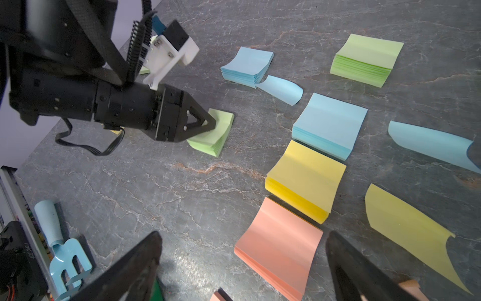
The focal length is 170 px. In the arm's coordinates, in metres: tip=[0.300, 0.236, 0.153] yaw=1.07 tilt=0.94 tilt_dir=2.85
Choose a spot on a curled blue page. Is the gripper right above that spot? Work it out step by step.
Curled blue page: at (283, 89)
Spot straight below the gripper: (271, 238)
Offset right in the picture ≈ 0.034 m
Offset up in the picture ≈ 0.215 m
Picture right, in the arm's axes = (cos(yaw), sin(yaw)) = (cos(1.07), sin(1.07)) = (0.480, 0.877)
Picture up, in the arm's axes = (-sin(yaw), cos(yaw)) = (-0.877, 0.480)
Move = offset right × picture right + offset up × picture up = 0.034 × (0.480, 0.877) + 0.215 × (-0.877, 0.480) = (-0.172, 0.133) m
New position = tip + move = (0.300, 0.236) + (-0.172, 0.133) = (0.128, 0.369) m
Distance to move = √((-0.172)² + 0.133²) = 0.217 m
Lined up (within 0.02 m)? 0.217 ≥ 0.02, so no
